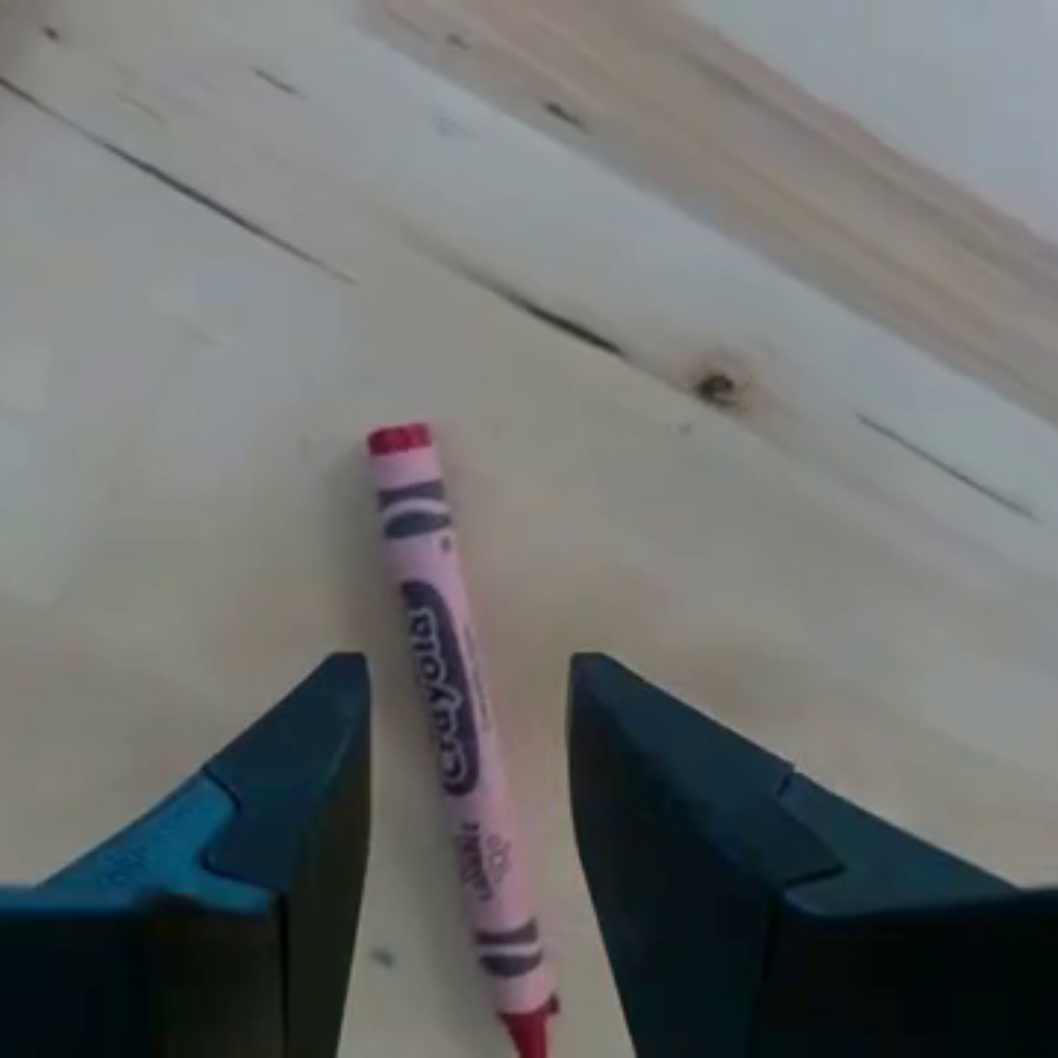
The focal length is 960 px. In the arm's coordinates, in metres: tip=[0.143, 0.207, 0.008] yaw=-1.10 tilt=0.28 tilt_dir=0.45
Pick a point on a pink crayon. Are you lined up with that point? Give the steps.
Pink crayon: at (407, 474)
Where the gripper would land: (469, 679)
Offset right in the image ≈ -0.008 m
Offset up in the image ≈ 0.026 m
Image right, in the arm's axes = (cos(yaw), sin(yaw)) = (cos(-1.10), sin(-1.10)) = (0.454, -0.891)
Image up, in the arm's axes = (-sin(yaw), cos(yaw)) = (0.891, 0.454)
Move = offset right × image right + offset up × image up = -0.008 × (0.454, -0.891) + 0.026 × (0.891, 0.454) = (0.020, 0.019) m
Target = tip + move = (0.143, 0.207) + (0.020, 0.019) = (0.163, 0.226) m
Distance to move = √(0.020² + 0.019²) = 0.028 m
Lined up (within 0.02 m)? 0.028 ≥ 0.02, so no
